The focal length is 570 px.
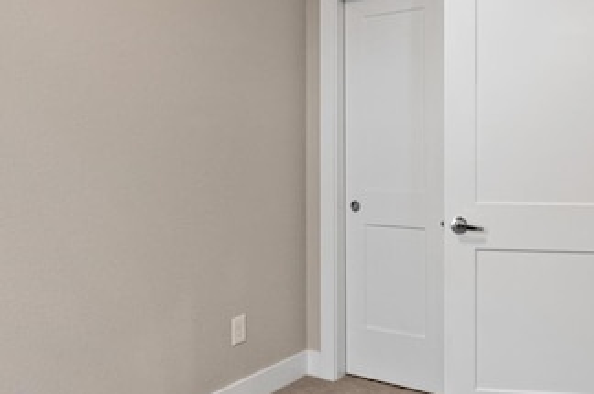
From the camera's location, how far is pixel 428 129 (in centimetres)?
280

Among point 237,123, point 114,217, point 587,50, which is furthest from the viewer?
point 237,123

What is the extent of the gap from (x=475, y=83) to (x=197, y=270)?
4.83ft

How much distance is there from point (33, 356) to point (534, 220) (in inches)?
72.5

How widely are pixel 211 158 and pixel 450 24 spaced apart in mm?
1233

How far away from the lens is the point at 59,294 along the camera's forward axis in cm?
221

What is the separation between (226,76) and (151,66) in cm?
42

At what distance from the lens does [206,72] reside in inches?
105

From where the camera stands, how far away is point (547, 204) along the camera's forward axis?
2.11 m

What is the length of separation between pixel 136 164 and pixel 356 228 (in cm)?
125

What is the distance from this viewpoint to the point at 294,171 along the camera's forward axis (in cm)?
317

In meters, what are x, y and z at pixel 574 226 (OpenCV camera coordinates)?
(1.07, 0.12, 2.07)

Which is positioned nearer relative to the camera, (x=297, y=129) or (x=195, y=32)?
(x=195, y=32)

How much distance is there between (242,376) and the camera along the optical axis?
2934 mm

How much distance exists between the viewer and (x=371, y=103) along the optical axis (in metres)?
3.04

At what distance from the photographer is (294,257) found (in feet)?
10.5

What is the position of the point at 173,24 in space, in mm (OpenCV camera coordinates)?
(-512, -739, 2505)

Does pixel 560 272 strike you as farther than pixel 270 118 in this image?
No

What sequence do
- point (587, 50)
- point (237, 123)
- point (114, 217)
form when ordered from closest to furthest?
point (587, 50) → point (114, 217) → point (237, 123)

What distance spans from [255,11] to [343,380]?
78.7 inches

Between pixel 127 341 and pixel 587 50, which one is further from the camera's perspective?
pixel 127 341

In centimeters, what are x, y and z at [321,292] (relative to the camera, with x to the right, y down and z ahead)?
(15, 52, 323)

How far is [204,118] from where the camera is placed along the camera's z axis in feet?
8.76
